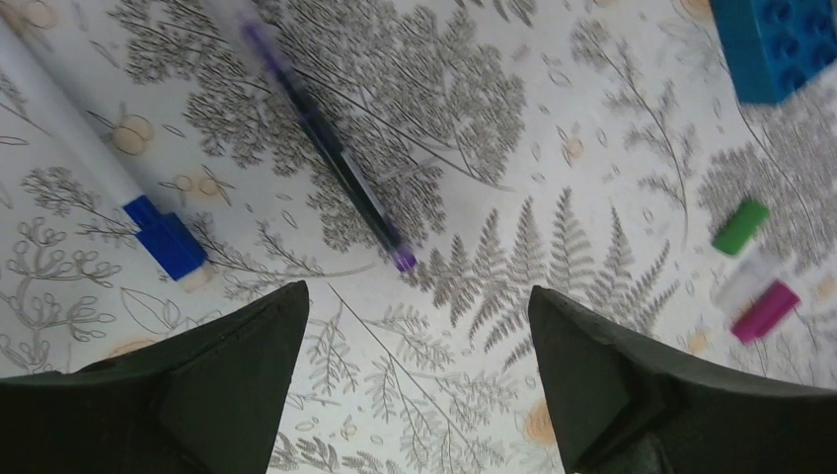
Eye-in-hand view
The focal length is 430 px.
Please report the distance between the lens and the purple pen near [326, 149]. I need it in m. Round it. I'd estimate 0.17 m.
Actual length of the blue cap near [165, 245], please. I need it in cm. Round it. I'd put the blue cap near [165, 245] at 3 cm.
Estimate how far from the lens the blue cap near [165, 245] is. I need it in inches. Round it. Somewhere near 6 in.
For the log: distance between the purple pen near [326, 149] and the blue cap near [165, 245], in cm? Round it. approx 7 cm
